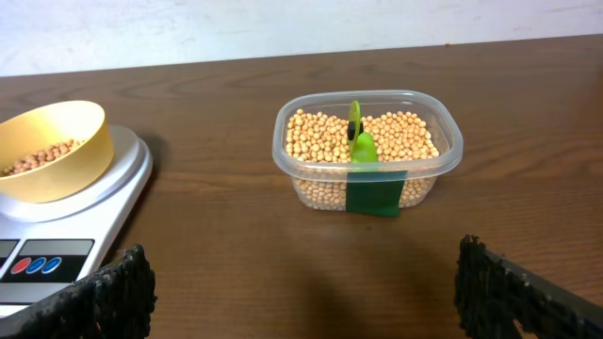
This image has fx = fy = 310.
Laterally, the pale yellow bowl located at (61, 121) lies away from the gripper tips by 10 in to the left.
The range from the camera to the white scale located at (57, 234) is 11 in.
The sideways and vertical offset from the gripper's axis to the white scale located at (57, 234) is 8 in to the left and 4 in down.
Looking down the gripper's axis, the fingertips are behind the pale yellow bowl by 10 in.
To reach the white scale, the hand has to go left.
